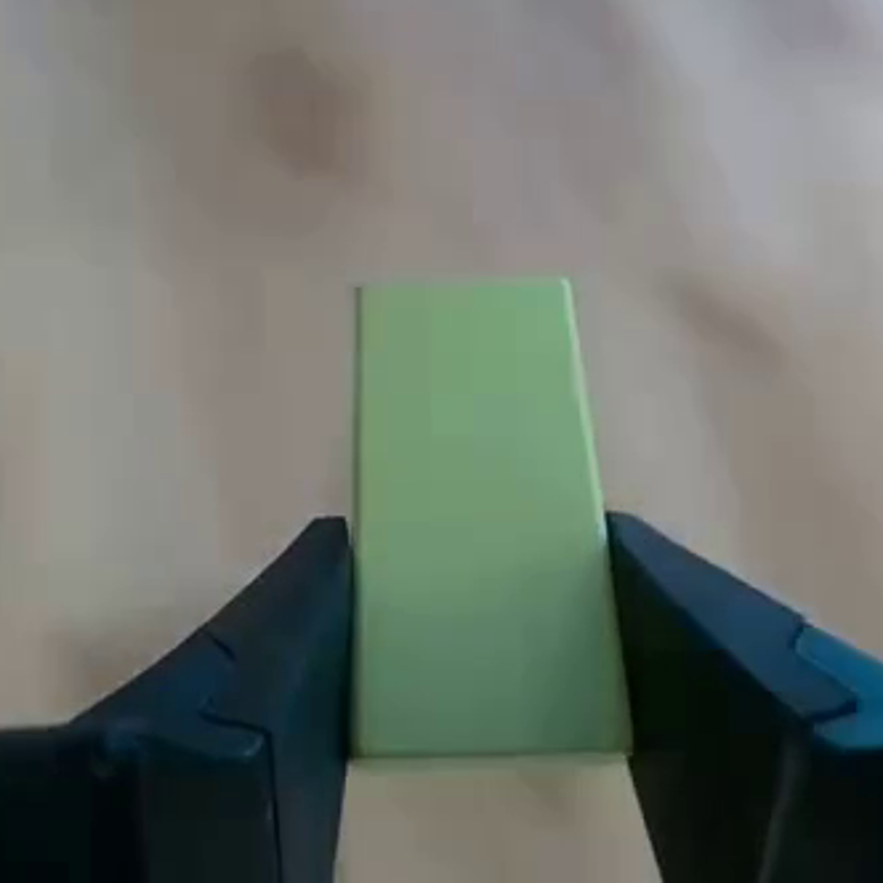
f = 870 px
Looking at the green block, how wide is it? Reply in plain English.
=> About 0.028 metres.
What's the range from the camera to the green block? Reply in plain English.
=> I'd say 0.092 metres.
